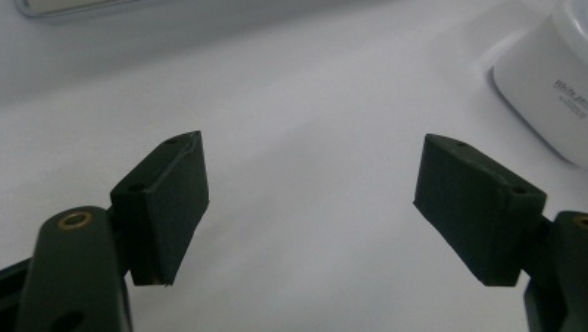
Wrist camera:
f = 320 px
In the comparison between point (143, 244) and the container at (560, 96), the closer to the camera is point (143, 244).
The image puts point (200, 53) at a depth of 7.0 inches.
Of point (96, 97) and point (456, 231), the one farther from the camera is point (96, 97).
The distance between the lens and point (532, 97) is 8.9 inches.
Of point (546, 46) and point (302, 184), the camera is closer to point (302, 184).
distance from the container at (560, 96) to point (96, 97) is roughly 11.0 inches
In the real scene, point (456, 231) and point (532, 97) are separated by 7.7 inches, point to point.
